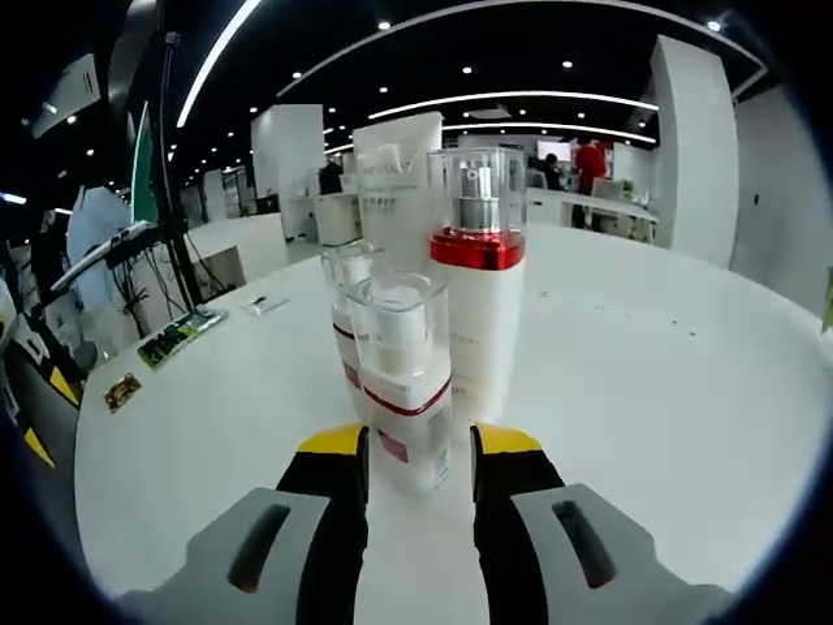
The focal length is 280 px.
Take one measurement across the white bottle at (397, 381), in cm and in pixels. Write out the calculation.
Actual size ≈ 3.2 cm
Opposite edges: (363, 385), (449, 377)
Apparent size = √((449 − 363)² + (385 − 377)²) = 86 px
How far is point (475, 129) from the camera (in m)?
4.59
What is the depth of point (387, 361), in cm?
9.1
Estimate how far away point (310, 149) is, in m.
3.75
